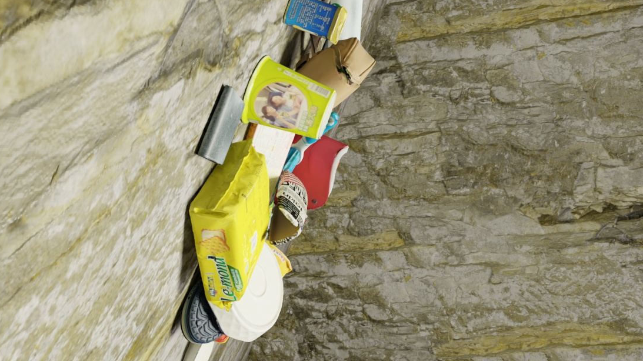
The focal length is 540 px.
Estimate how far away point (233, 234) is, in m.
0.80
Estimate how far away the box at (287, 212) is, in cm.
93.0
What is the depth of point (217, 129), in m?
0.72
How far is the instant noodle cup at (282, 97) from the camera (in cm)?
83.3
